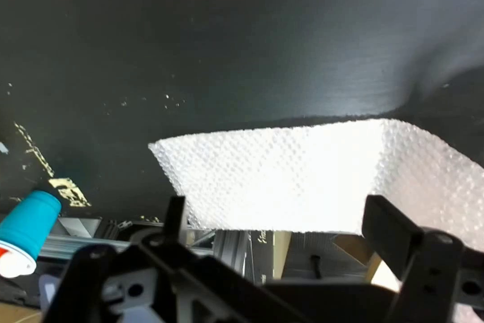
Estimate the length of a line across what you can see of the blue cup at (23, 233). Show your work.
Real size: about 8.6 cm
Edges: (7, 215), (39, 252)
Size in pixels = sqrt((39 - 7)^2 + (252 - 215)^2) = 49 px
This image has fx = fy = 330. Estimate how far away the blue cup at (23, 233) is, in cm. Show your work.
Distance from the camera = focal length * real size / size in pixels = 330 * 8.6 / 49 = 57.9 cm
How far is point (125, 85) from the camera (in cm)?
41.0
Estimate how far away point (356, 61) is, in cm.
33.4
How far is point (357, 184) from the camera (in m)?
0.437
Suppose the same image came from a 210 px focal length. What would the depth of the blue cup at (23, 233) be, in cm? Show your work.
Distance from the camera = focal length * real size / size in pixels = 210 * 8.6 / 49 = 36.9 cm
